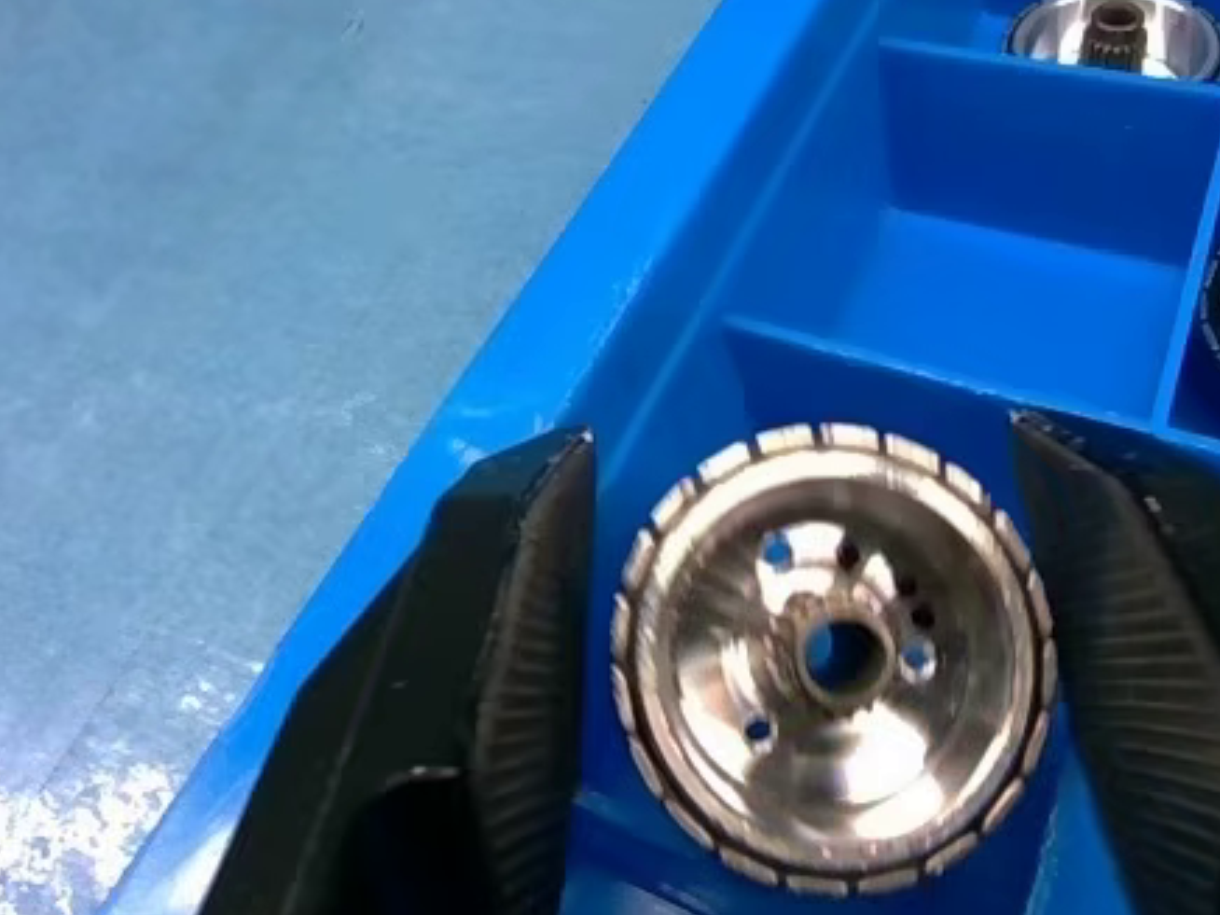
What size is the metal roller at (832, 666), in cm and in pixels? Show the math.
Physical span ~ 4.2 cm
Edge pixels: (832, 426), (832, 894)
Span in the image = 894 - 426 = 468 px
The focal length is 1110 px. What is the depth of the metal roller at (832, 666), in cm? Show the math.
Distance from the camera = focal length * physical span / span in the image = 1110 * 4.2 / 468 = 10.0 cm
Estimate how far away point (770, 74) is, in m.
0.14
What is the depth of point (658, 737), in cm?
10.1
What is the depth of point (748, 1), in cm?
15.6
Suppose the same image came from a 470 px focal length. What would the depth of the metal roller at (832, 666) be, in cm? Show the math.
Distance from the camera = focal length * physical span / span in the image = 470 * 4.2 / 468 = 4.2 cm
